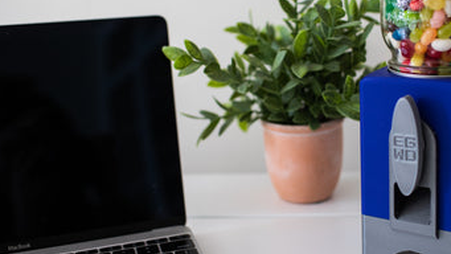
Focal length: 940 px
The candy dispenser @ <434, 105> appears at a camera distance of 78.3 centimetres.
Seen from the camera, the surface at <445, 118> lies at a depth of 78.2 centimetres.
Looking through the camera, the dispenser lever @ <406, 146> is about 78.8 centimetres away.
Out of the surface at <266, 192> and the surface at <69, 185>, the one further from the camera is the surface at <266, 192>.
